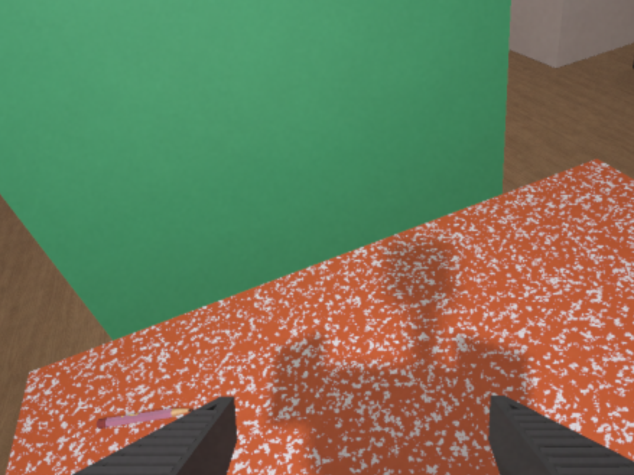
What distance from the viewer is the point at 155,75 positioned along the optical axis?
0.58 metres

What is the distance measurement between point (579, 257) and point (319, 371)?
28.6 cm

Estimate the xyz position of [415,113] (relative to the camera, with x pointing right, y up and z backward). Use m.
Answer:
(0.152, 0.191, -0.707)

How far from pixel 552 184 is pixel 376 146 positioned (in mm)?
267

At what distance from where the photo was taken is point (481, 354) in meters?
0.40

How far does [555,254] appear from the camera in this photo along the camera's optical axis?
0.47 metres

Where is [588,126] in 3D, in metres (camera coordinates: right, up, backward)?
(1.290, 0.529, -2.130)

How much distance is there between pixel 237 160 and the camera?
0.67 m

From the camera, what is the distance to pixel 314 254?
806 millimetres

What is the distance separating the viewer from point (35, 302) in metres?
1.98

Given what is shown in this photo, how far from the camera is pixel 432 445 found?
35.2 cm

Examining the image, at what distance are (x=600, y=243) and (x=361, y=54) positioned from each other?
0.38 m

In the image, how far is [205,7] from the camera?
21.62 inches
